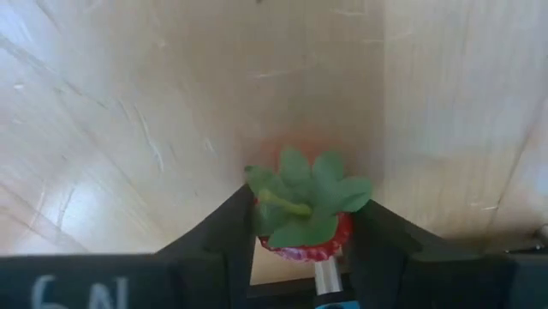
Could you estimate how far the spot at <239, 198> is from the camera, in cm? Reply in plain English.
The camera is 9.0 centimetres from the spot at <239, 198>.
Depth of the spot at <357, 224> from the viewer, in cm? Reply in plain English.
Its depth is about 8.6 centimetres.
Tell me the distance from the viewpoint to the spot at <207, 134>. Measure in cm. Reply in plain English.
I'd estimate 9.1 centimetres.
